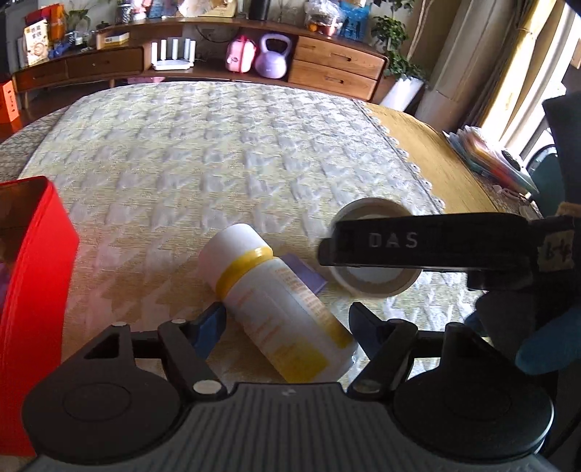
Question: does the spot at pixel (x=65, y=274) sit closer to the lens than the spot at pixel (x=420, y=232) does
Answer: No

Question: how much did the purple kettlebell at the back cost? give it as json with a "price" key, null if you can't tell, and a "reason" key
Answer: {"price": null, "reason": "can't tell the price from the photo"}

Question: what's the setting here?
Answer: it's an indoor room with a cloth-covered table in front and a wooden cabinet at the back.

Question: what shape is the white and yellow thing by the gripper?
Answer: roughly a cylinder

